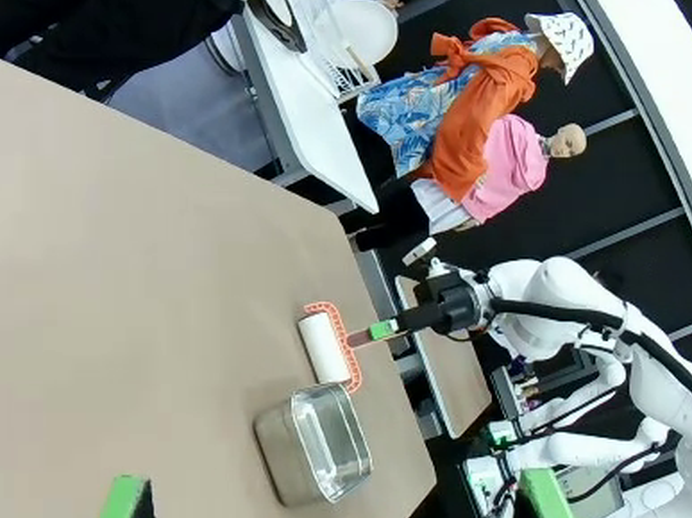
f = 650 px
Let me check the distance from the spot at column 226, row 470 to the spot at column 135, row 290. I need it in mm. 191
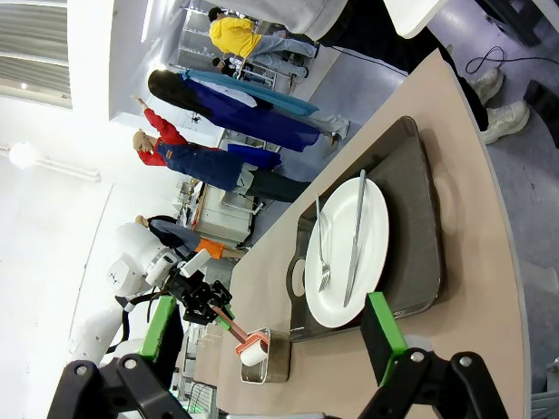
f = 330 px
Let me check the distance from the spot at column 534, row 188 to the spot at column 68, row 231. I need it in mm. 6038
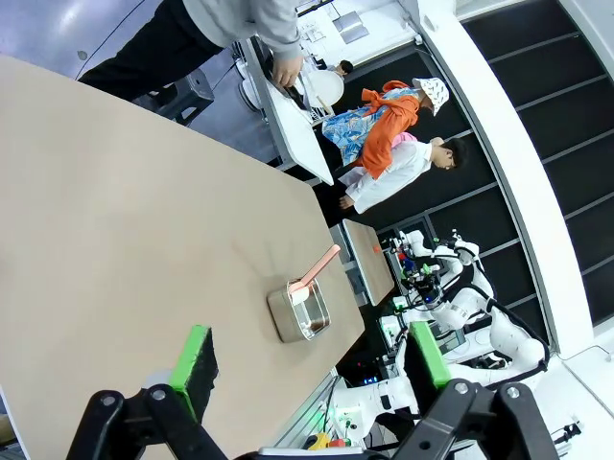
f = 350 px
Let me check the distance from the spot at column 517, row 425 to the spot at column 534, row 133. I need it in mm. 4191
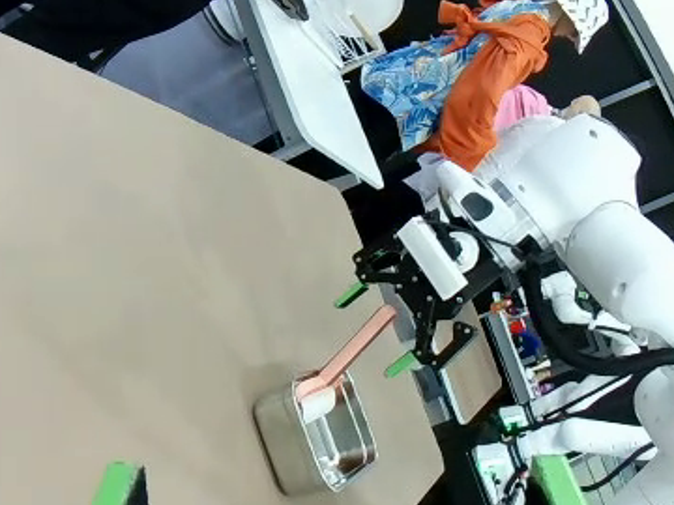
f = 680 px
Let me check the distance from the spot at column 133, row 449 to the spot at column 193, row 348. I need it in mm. 155
